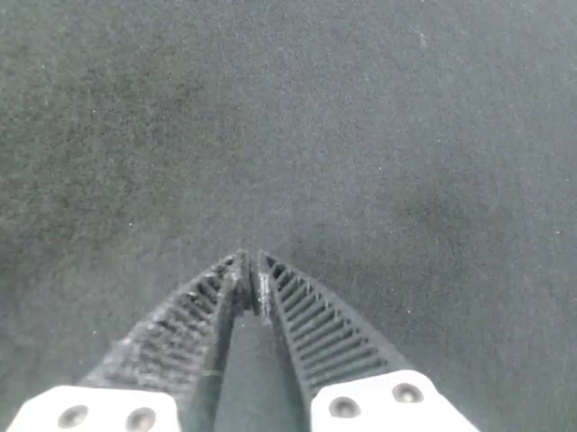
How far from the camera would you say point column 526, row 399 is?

183 mm.

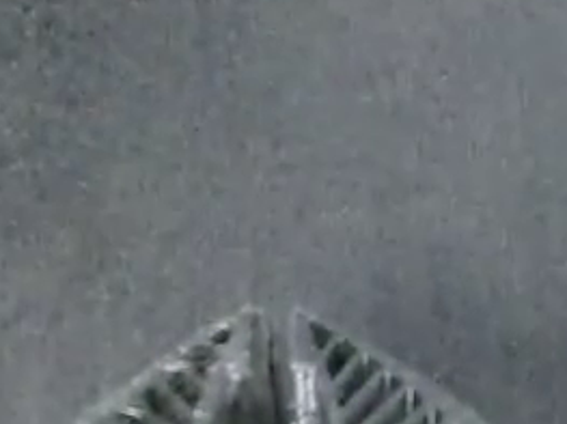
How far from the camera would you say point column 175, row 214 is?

181 mm.

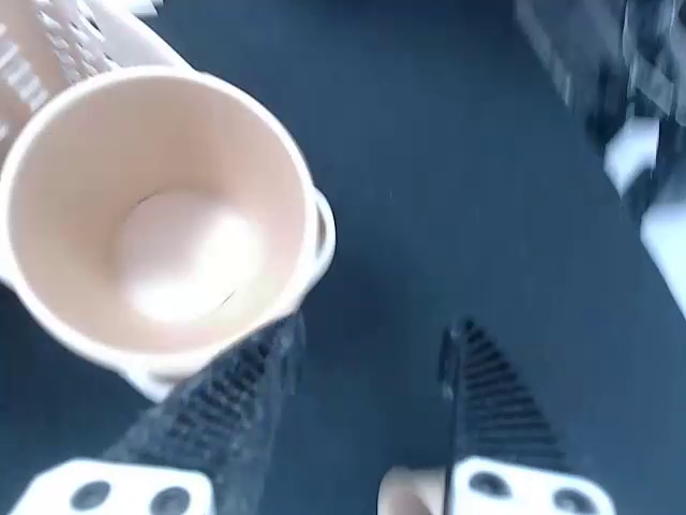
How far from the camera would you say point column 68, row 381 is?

263 mm.

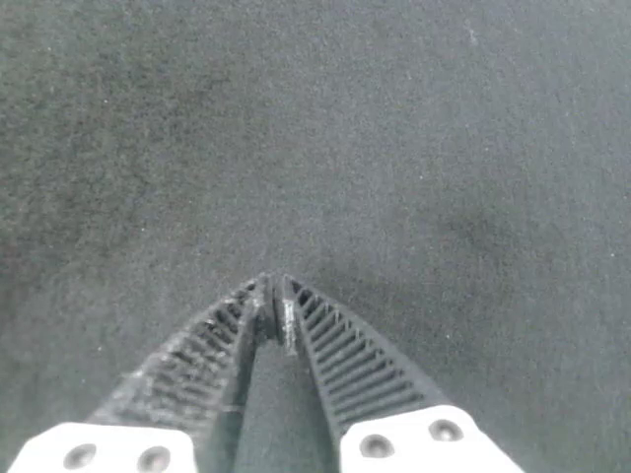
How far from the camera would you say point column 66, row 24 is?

182 mm.

